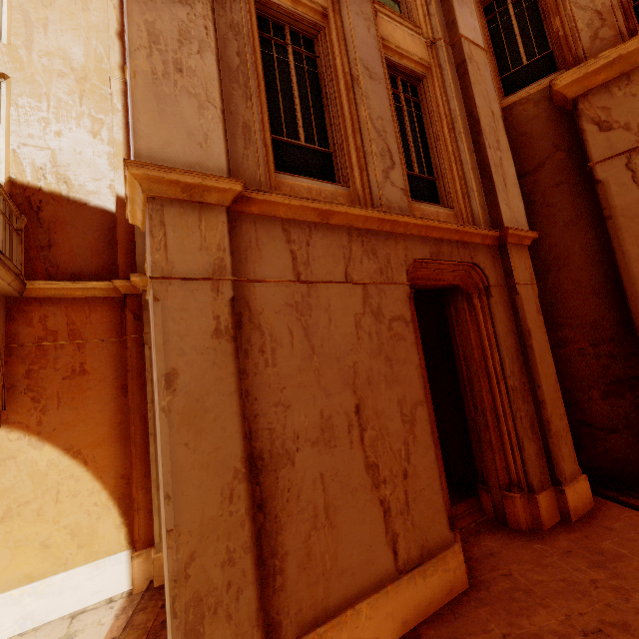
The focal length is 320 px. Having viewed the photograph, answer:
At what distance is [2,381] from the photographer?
441 centimetres

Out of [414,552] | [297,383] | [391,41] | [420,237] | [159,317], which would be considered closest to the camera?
[159,317]

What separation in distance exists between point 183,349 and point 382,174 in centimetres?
356

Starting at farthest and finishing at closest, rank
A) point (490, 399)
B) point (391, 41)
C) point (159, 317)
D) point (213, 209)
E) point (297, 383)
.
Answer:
1. point (391, 41)
2. point (490, 399)
3. point (297, 383)
4. point (213, 209)
5. point (159, 317)

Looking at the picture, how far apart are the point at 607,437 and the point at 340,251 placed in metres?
6.17

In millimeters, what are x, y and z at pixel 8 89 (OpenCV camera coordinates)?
(-5160, -3818, 5301)

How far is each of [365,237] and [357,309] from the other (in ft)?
3.23

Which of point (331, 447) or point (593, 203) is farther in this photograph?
point (593, 203)

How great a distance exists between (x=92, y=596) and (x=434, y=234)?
7.15m

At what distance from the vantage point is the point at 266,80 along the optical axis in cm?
436

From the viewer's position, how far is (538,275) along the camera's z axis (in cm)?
656

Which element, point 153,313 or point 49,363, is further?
point 49,363

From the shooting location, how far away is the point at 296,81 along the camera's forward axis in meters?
4.57

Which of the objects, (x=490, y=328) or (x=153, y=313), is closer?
(x=153, y=313)

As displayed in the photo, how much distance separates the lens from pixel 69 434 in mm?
4766

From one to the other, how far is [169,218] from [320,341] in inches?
73.7

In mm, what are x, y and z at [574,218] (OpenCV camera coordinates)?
(5006, -1989, 6270)

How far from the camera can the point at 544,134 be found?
6.61m

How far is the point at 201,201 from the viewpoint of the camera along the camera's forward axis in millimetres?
2910

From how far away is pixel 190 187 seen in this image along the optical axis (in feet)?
9.30

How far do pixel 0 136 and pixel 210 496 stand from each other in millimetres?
6711

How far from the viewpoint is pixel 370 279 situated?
400 cm

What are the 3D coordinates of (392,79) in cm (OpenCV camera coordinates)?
(133, -434, 578)
